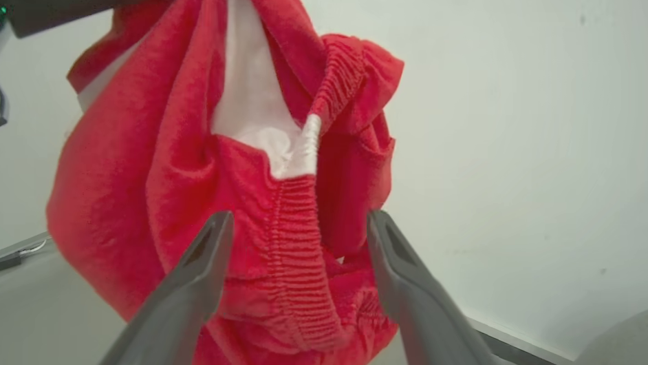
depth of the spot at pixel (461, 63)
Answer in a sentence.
Looking through the camera, the spot at pixel (461, 63) is about 520 millimetres away.
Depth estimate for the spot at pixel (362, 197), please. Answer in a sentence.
The camera depth at the spot at pixel (362, 197) is 159 millimetres.
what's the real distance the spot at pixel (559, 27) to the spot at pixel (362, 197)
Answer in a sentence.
distance from the spot at pixel (559, 27) to the spot at pixel (362, 197) is roughly 454 millimetres
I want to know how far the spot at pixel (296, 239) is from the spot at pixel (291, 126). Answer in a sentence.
Going straight from the spot at pixel (296, 239) to the spot at pixel (291, 126) covers 47 millimetres.
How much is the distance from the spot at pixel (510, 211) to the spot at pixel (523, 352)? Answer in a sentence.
The spot at pixel (510, 211) and the spot at pixel (523, 352) sit about 264 millimetres from each other.
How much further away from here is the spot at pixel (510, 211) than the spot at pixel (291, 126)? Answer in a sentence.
Relative to the spot at pixel (291, 126), the spot at pixel (510, 211) is further back by 403 millimetres.
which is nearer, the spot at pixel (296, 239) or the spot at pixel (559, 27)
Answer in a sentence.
Of the spot at pixel (296, 239) and the spot at pixel (559, 27), the shallower in depth is the spot at pixel (296, 239).
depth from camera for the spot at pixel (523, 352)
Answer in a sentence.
The spot at pixel (523, 352) sits 571 millimetres from the camera.
